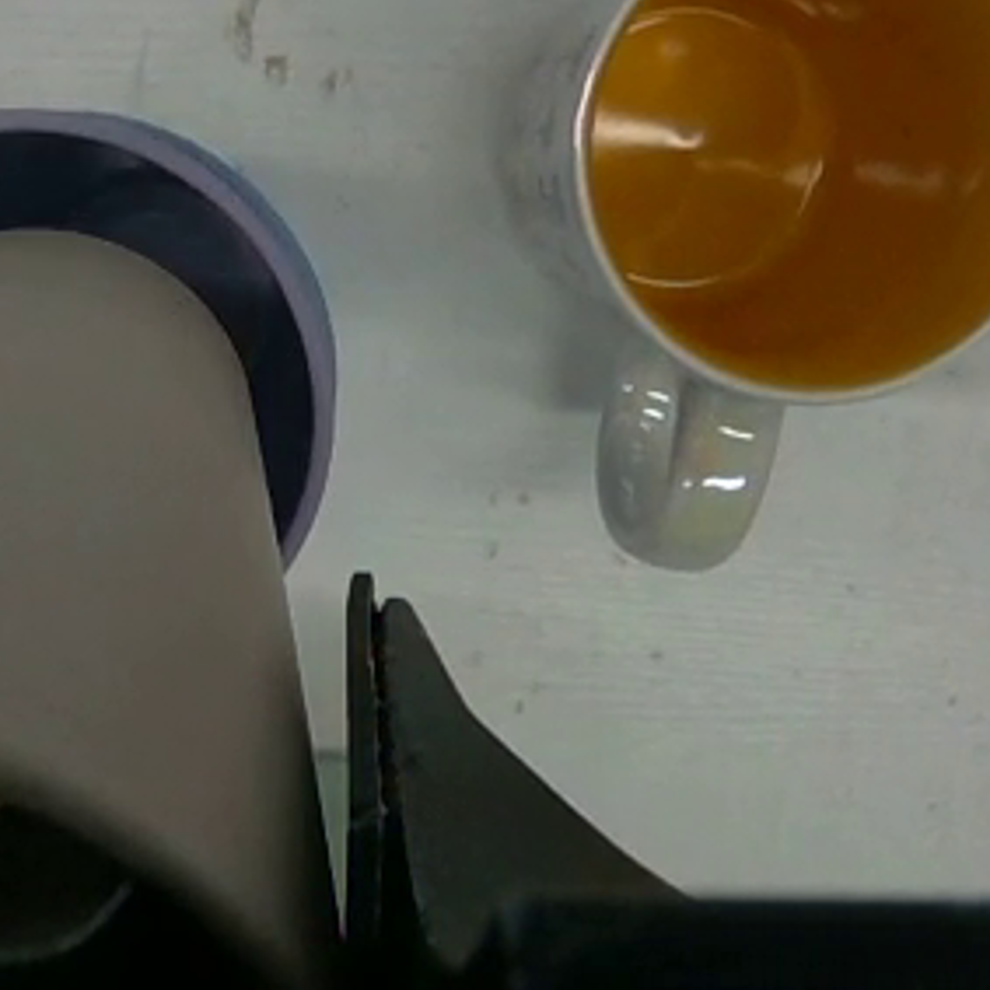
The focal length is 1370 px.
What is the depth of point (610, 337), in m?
0.356
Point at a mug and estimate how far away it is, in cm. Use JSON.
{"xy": [795, 155], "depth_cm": 34.0}
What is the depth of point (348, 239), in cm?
35.0
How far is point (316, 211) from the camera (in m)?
0.349
